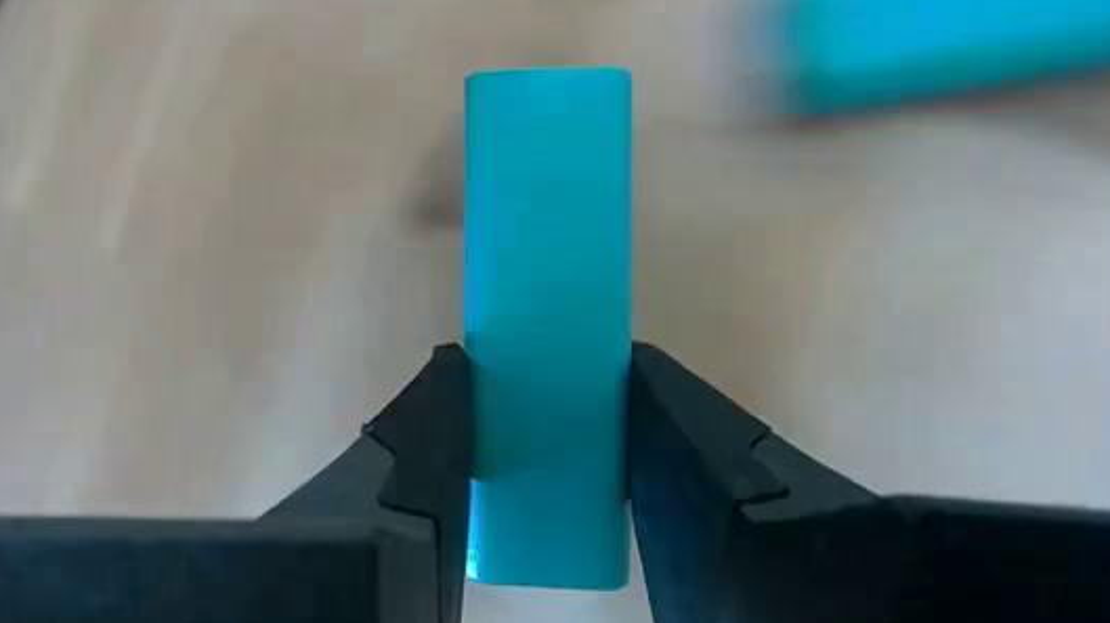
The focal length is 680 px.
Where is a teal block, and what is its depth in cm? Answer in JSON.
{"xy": [550, 116], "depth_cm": 9.8}
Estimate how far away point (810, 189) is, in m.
0.11
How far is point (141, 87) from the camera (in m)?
0.14
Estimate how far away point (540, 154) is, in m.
0.10
